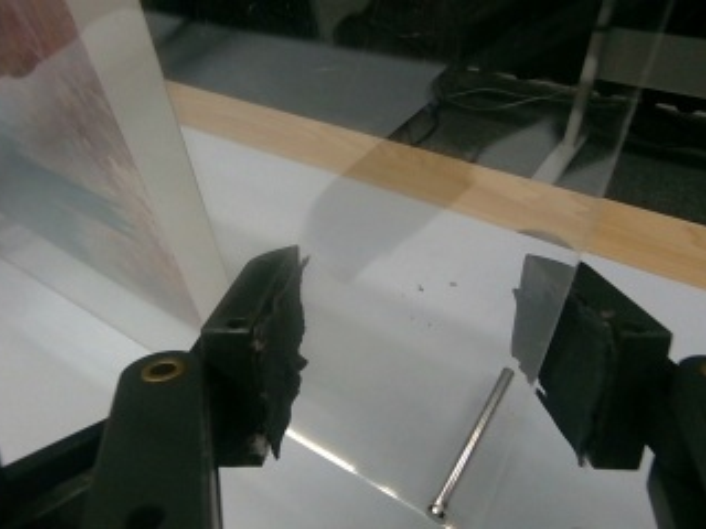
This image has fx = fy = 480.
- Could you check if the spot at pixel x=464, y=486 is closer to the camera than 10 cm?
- No.
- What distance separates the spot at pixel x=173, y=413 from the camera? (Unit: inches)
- 2.4 in.
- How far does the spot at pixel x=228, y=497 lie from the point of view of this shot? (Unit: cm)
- The spot at pixel x=228, y=497 sits about 18.6 cm away.
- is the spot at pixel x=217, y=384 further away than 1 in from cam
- Yes.
